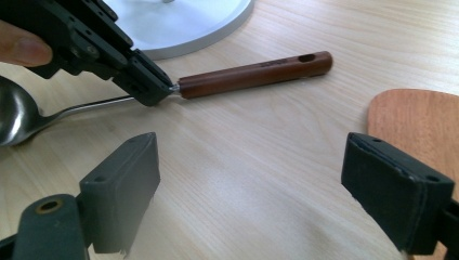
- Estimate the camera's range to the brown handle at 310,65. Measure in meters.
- 0.184 m
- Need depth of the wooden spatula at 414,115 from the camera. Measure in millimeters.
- 155 mm
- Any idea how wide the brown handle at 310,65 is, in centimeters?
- 1.7 cm
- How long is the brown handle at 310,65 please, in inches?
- 4.8 in
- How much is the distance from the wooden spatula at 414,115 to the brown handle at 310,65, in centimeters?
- 7.8 cm
